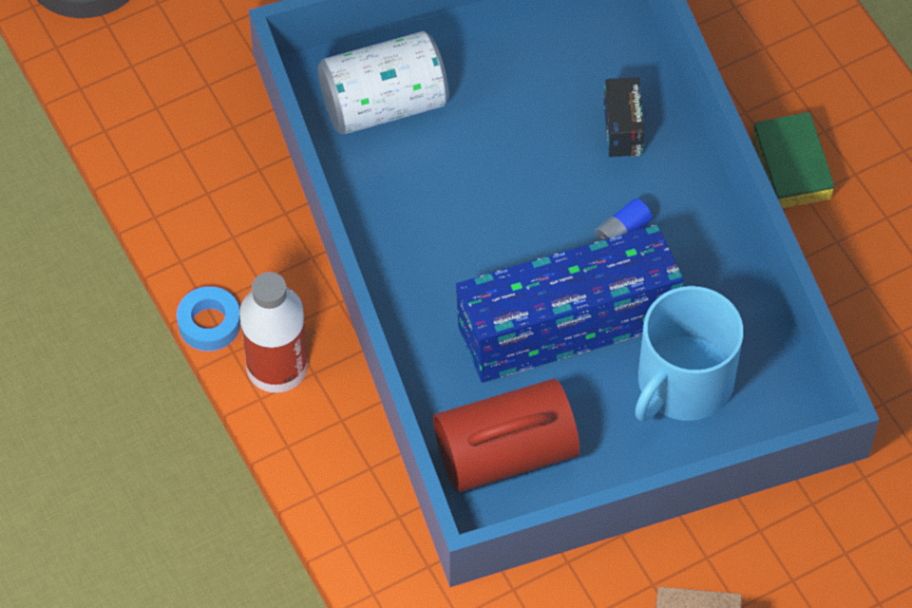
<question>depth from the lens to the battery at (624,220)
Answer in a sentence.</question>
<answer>In this image, the depth of the battery at (624,220) is roughly 2.77 m.</answer>
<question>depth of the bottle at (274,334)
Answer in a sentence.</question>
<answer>In this image, the depth of the bottle at (274,334) is roughly 2.62 m.</answer>
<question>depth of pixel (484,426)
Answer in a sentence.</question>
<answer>In this image, the depth of pixel (484,426) is roughly 2.61 m.</answer>
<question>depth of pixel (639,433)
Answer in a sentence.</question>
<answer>In this image, the depth of pixel (639,433) is roughly 2.69 m.</answer>
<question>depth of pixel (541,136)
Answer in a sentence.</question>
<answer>In this image, the depth of pixel (541,136) is roughly 2.85 m.</answer>
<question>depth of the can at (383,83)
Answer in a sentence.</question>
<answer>In this image, the depth of the can at (383,83) is roughly 2.80 m.</answer>
